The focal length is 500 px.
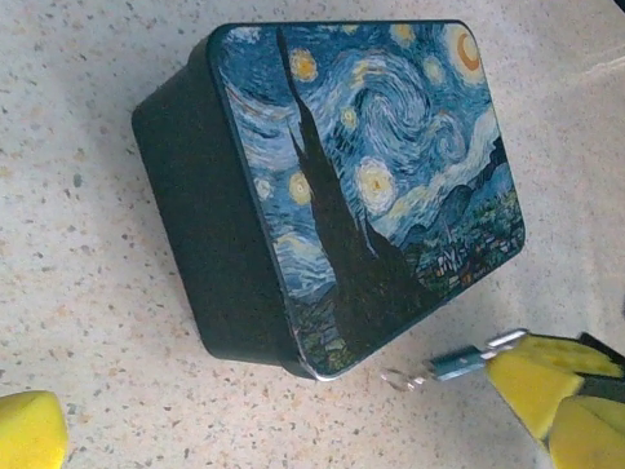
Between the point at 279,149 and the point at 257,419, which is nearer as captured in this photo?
the point at 279,149

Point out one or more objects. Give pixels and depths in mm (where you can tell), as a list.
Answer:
- tin box (364, 185): 201 mm
- padlock (455, 363): 349 mm
- key (504, 344)

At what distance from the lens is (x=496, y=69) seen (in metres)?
0.441

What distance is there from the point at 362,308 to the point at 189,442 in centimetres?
10.0

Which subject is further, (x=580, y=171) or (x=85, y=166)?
(x=580, y=171)

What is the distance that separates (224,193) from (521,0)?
446 millimetres

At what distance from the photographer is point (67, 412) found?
189 millimetres

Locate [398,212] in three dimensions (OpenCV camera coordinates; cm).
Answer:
(3.6, -0.9, 21.3)

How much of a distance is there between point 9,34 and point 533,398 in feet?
0.905

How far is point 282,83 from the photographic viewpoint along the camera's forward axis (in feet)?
0.590

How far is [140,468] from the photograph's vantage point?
0.203 meters

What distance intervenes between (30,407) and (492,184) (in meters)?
0.237

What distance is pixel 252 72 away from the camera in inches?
6.76

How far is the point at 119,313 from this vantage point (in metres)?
0.206

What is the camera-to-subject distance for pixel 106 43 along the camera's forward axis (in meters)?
0.217

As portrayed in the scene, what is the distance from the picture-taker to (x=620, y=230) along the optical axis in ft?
1.927

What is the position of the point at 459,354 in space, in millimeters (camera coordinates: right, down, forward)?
(102, 84, 354)
